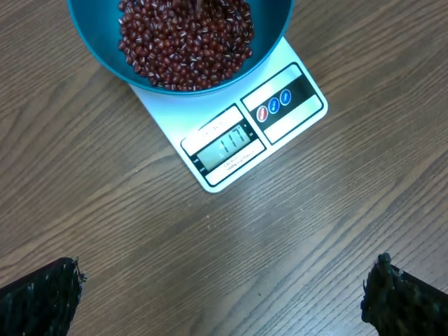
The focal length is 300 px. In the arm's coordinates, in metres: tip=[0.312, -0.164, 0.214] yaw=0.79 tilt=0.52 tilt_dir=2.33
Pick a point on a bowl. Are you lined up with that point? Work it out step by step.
Bowl: pixel (278, 29)
Spot straight below the gripper: (222, 214)
Offset right in the picture ≈ 0.042 m
Offset up in the picture ≈ 0.153 m
Picture right, in the arm's axes = (cos(yaw), sin(yaw)) = (cos(0.79), sin(0.79)) = (0.704, 0.710)
Picture up, in the arm's axes = (-sin(yaw), cos(yaw)) = (-0.710, 0.704)
Move = offset right * picture right + offset up * picture up = 0.042 * (0.704, 0.710) + 0.153 * (-0.710, 0.704) = (-0.079, 0.138) m
Target = tip + move = (0.312, -0.164) + (-0.079, 0.138) = (0.233, -0.026) m
Distance to move = sqrt((-0.079)^2 + 0.138^2) = 0.159 m
Lined up (within 0.02 m)? 0.159 >= 0.02, so no
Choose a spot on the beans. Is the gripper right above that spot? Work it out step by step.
Beans: pixel (185, 42)
Spot straight below the gripper: (222, 214)
Offset right in the picture ≈ -0.035 m
Offset up in the picture ≈ 0.156 m
Picture right, in the arm's axes = (cos(yaw), sin(yaw)) = (cos(0.79), sin(0.79)) = (0.704, 0.710)
Picture up, in the arm's axes = (-sin(yaw), cos(yaw)) = (-0.710, 0.704)
Move = offset right * picture right + offset up * picture up = -0.035 * (0.704, 0.710) + 0.156 * (-0.710, 0.704) = (-0.135, 0.085) m
Target = tip + move = (0.312, -0.164) + (-0.135, 0.085) = (0.177, -0.079) m
Distance to move = sqrt((-0.135)^2 + 0.085^2) = 0.160 m
Lined up (within 0.02 m)? 0.160 >= 0.02, so no
